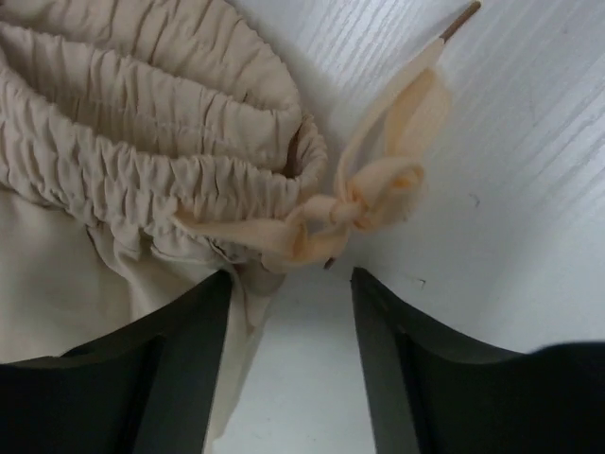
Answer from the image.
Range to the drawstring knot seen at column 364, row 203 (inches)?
Roughly 4.7 in.
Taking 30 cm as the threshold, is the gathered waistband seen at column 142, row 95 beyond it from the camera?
No
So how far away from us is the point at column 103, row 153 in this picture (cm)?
Somewhere near 10.9 cm.
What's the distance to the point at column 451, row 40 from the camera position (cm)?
Maybe 10.7 cm.
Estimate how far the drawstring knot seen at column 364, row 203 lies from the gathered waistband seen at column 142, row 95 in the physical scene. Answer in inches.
Close to 3.0 in.
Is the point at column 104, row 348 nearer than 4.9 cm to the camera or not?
No
